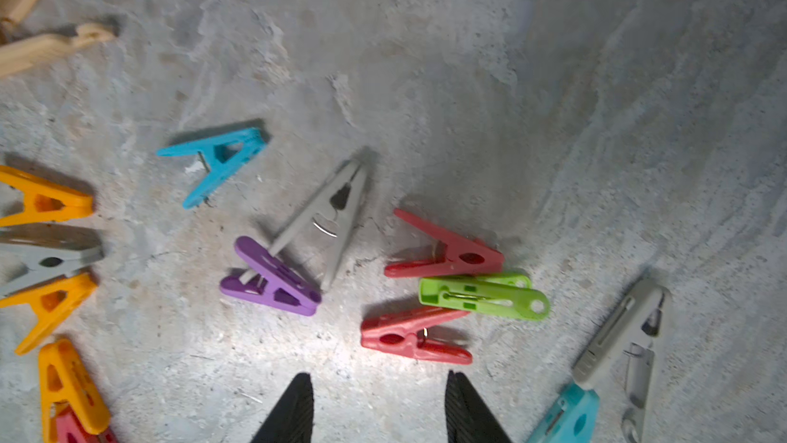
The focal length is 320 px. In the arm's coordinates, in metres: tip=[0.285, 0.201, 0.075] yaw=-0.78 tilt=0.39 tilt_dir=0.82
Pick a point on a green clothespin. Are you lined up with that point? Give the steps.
Green clothespin: at (482, 296)
Spot straight below the gripper: (372, 302)
Offset right in the picture ~ 0.050 m
Offset up in the picture ~ 0.010 m
Picture right, in the arm's axes = (cos(yaw), sin(yaw)) = (cos(-0.78), sin(-0.78)) = (0.711, -0.703)
Picture up, in the arm's axes = (-sin(yaw), cos(yaw)) = (0.703, 0.711)
Move = offset right * picture right + offset up * picture up = 0.050 * (0.711, -0.703) + 0.010 * (0.703, 0.711) = (0.043, -0.028) m
New position = tip + move = (0.285, 0.201) + (0.043, -0.028) = (0.328, 0.173) m
Distance to move = sqrt(0.043**2 + (-0.028)**2) = 0.051 m
Lined up (within 0.02 m)? 0.051 >= 0.02, so no
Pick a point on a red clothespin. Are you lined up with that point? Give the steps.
Red clothespin: at (413, 337)
Spot straight below the gripper: (372, 302)
Offset right in the picture ~ 0.020 m
Offset up in the picture ~ -0.011 m
Picture right, in the arm's axes = (cos(yaw), sin(yaw)) = (cos(-0.78), sin(-0.78)) = (0.711, -0.703)
Picture up, in the arm's axes = (-sin(yaw), cos(yaw)) = (0.703, 0.711)
Move = offset right * picture right + offset up * picture up = 0.020 * (0.711, -0.703) + (-0.011) * (0.703, 0.711) = (0.006, -0.022) m
New position = tip + move = (0.285, 0.201) + (0.006, -0.022) = (0.291, 0.179) m
Distance to move = sqrt(0.006**2 + (-0.022)**2) = 0.023 m
Lined up (within 0.02 m)? 0.023 >= 0.02, so no
